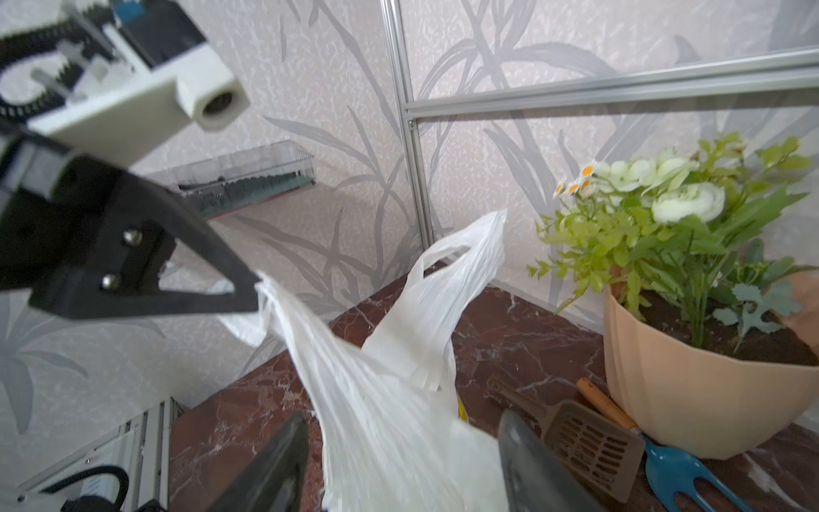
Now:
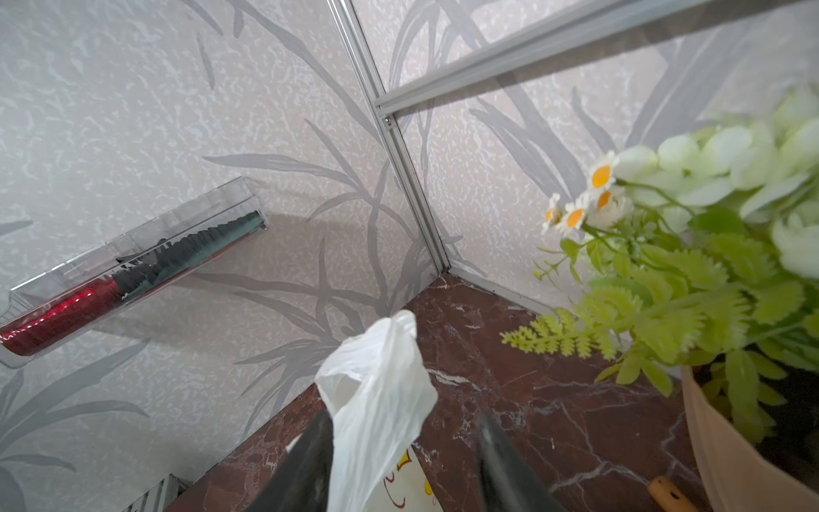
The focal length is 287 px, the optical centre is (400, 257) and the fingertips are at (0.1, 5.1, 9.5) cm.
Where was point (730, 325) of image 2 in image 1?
[632, 237]
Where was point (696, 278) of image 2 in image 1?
[621, 222]
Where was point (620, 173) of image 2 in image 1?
[596, 171]
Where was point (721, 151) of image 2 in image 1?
[637, 169]
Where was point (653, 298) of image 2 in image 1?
[604, 227]
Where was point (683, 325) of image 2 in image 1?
[615, 237]
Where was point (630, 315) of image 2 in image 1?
[594, 233]
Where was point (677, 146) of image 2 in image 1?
[619, 165]
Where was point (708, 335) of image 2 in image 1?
[624, 240]
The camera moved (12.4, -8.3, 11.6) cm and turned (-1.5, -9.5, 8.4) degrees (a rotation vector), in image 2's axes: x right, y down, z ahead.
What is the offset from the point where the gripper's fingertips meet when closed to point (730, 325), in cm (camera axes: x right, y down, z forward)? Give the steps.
Match in image 1: (632, 237)
Lens distortion: small
With the camera's turn undone = (632, 237) rotated by (1.5, 9.5, -8.4) degrees = (717, 182)
Shift in y = 182 - 325 = -143 px
Pixels from centre = 182 - 257 = -75 px
Depth = (focal length · move down - pixels from centre · move ahead) / shift = (287 · (-8.3) - (-75) · 11.6) / (-143) = (-2382.1 - (-870)) / (-143) = -1512.1 / (-143) = 10.6 cm
Right of the camera ≈ 12.2 cm
Down from the camera ≈ 2.3 cm
From the fingertips = (right, down, depth) - fingertips = (12.2, 2.3, 10.6) - (0.1, 5.1, 9.5) = (12.1, -2.8, 1.1) cm
Between the fingers? no
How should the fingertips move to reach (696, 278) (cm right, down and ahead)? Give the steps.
Match in image 1: (621, 222)
Lens distortion: small
With the camera's turn undone = (621, 222) rotated by (1.5, 9.5, -8.4) degrees = (700, 167)
Shift in y = 167 - 278 = -111 px
Pixels from centre = 167 - 257 = -90 px
Depth = (focal length · move down - pixels from centre · move ahead) / shift = (287 · (-8.3) - (-90) · 11.6) / (-111) = (-2382.1 - (-1044)) / (-111) = -1338.1 / (-111) = 12.1 cm
Right of the camera = (x - centre x) · depth / focal length = (696 - 400) · 12.1 / 287 = 12.5 cm
Down from the camera = (y - centre y) · depth / focal length = (278 - 257) · 12.1 / 287 = 0.9 cm
From the fingertips = (right, down, depth) - fingertips = (12.5, 0.9, 12.1) - (0.1, 5.1, 9.5) = (12.4, -4.2, 2.6) cm
Between the fingers? no
